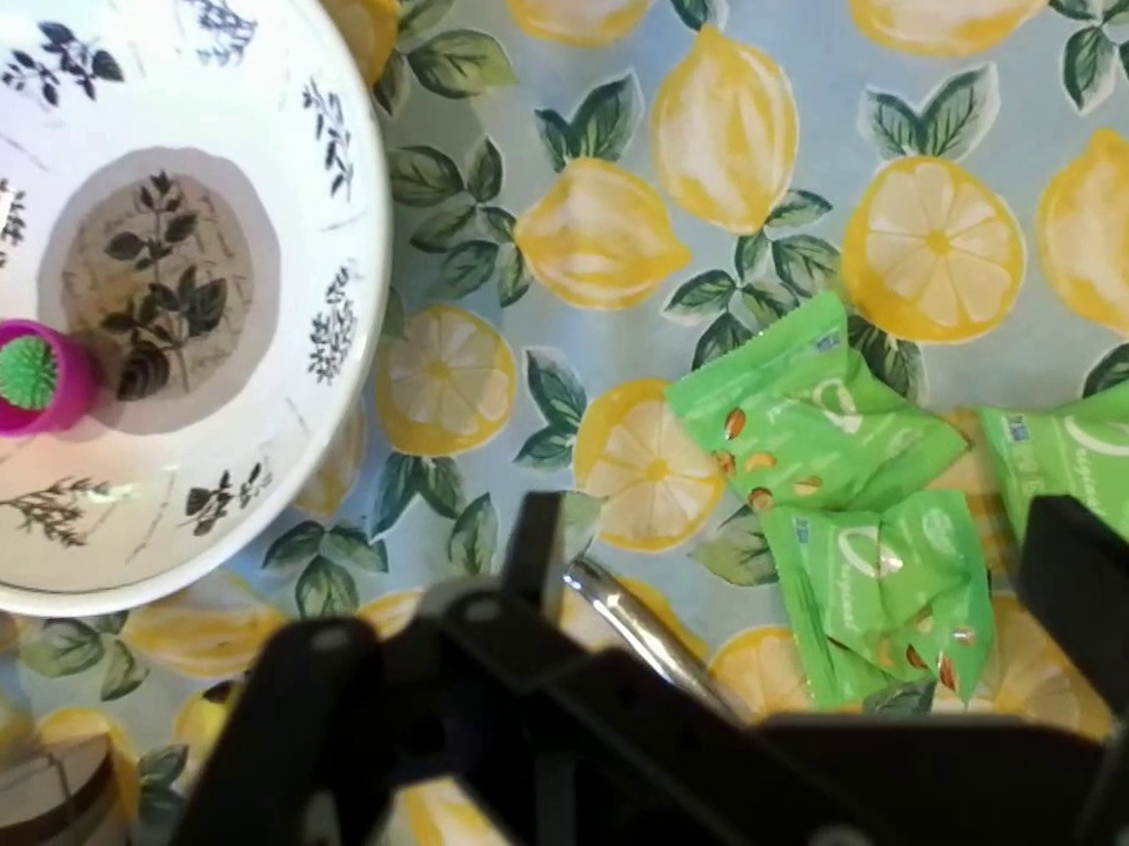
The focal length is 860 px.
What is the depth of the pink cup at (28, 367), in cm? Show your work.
Actual span ≈ 5.9 cm
Edges: (28, 320), (28, 434)
Apparent span = 434 − 320 = 114 px
Distance = focal length × actual span ÷ apparent span = 860 × 5.9 ÷ 114 = 44.5 cm
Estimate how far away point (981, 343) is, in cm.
36.2
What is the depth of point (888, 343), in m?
0.370
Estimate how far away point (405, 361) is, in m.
0.429
